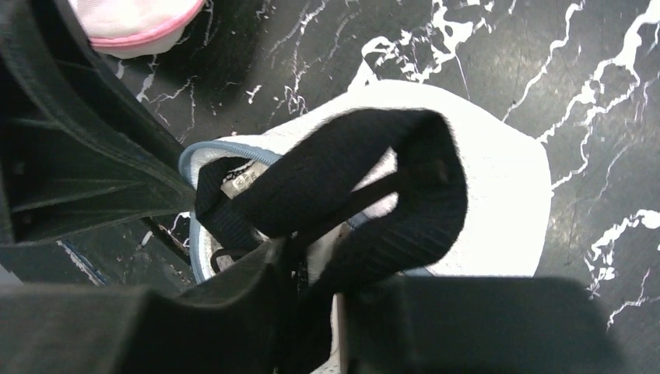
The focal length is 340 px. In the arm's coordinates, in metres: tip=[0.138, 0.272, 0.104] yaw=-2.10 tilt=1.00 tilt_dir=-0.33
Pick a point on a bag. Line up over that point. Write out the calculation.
Bag: pixel (134, 27)
Going straight down, the gripper lands at: (355, 227)
Offset right in the picture ~ -0.123 m
Offset up in the picture ~ 0.125 m
Picture right, in the arm's axes = (cos(yaw), sin(yaw)) = (cos(-2.10), sin(-2.10)) = (-0.505, -0.863)
Picture up, in the arm's axes = (-sin(yaw), cos(yaw)) = (0.863, -0.505)
Move = offset right * picture right + offset up * picture up = -0.123 * (-0.505, -0.863) + 0.125 * (0.863, -0.505) = (0.170, 0.043) m
Goal = tip + move = (0.138, 0.272) + (0.170, 0.043) = (0.308, 0.315) m
Length of the move = sqrt(0.170**2 + 0.043**2) = 0.175 m
Lined up already (within 0.02 m)? 0.175 >= 0.02, so no
